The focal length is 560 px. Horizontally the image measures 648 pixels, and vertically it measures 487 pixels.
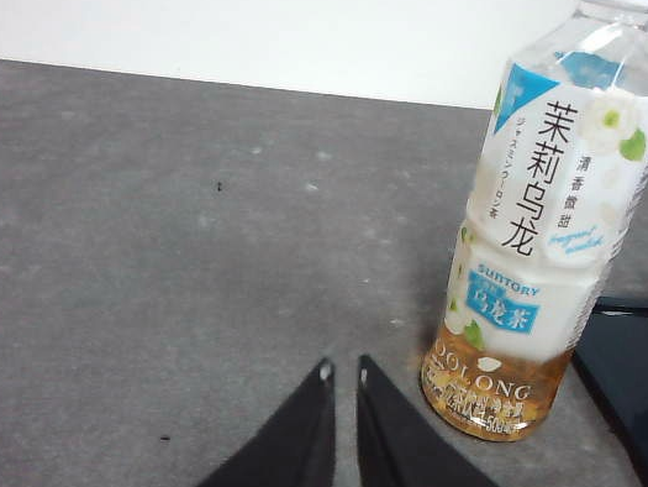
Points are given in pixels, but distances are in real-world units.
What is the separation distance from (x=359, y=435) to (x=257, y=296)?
239 millimetres

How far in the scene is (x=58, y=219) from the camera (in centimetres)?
39.4

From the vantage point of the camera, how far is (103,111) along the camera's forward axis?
0.573m

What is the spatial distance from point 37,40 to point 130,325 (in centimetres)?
50.5

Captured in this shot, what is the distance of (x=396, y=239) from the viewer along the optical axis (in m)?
0.426

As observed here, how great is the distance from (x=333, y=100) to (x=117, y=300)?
17.43 inches

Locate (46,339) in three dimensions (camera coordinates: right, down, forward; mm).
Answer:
(-143, 49, 298)

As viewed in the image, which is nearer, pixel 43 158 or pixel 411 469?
pixel 411 469

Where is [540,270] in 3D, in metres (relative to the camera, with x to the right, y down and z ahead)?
(0.081, 0.010, 0.206)

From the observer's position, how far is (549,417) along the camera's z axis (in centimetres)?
29.0

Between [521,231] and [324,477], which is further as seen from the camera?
[521,231]

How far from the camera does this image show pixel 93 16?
657mm

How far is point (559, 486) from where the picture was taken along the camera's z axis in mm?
254

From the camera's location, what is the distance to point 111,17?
0.659m

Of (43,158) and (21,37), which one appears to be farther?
(21,37)

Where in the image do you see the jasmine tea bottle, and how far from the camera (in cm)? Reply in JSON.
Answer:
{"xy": [541, 208], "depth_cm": 19.7}

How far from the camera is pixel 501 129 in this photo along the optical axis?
0.206m

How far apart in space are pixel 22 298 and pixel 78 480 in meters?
0.130
